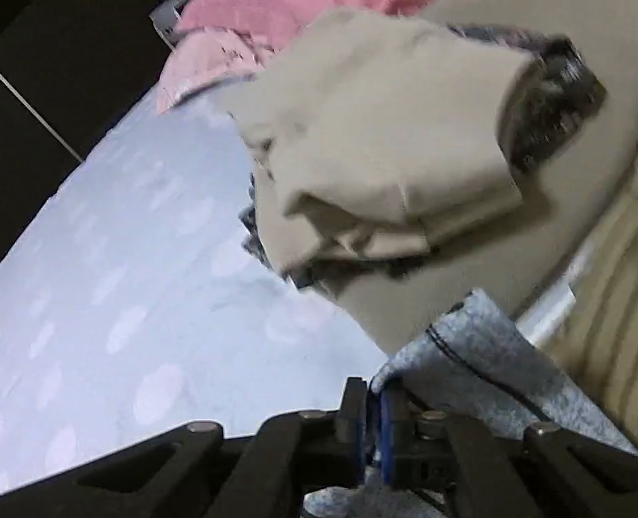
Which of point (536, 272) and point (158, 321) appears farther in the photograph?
point (158, 321)

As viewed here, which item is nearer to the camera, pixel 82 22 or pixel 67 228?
pixel 67 228

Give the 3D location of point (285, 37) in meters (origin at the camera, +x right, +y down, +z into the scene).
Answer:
(-0.056, -0.328, 0.708)

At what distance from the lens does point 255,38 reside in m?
0.834

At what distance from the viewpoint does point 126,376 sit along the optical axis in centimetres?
54.8

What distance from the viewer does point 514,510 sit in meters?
0.058

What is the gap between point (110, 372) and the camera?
22.60 inches

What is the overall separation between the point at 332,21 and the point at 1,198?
2.201 metres

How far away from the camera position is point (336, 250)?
327 mm

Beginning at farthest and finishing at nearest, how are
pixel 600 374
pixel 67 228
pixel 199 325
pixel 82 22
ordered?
pixel 82 22 → pixel 67 228 → pixel 199 325 → pixel 600 374

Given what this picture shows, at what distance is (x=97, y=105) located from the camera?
2.119 m

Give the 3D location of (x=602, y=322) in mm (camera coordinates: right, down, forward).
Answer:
(117, 27, 188)

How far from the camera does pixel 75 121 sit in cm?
209.9

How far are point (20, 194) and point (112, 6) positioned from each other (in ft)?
3.115

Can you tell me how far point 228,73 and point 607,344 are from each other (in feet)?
3.119

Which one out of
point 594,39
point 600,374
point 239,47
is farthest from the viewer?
point 239,47

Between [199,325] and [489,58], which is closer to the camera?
[489,58]

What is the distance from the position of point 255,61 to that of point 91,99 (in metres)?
1.567

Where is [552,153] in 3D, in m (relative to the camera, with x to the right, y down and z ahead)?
(0.166, -0.077, 0.334)

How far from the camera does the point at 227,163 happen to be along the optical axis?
736 millimetres

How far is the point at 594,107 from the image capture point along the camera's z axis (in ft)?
1.084

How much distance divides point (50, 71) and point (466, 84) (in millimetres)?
2219

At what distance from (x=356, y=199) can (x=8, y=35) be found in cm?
226.4
